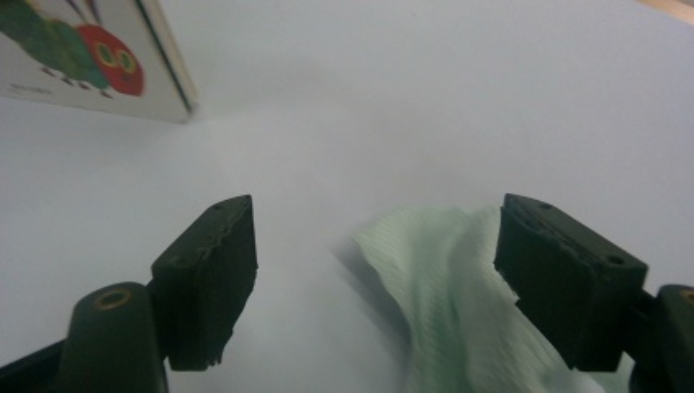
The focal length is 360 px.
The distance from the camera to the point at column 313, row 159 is twenty centimetres.
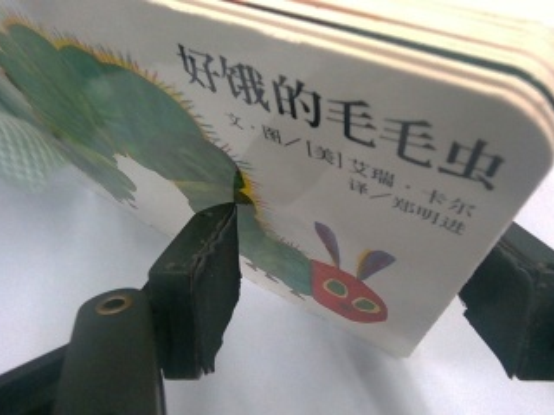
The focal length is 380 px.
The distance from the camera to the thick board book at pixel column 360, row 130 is five centimetres.
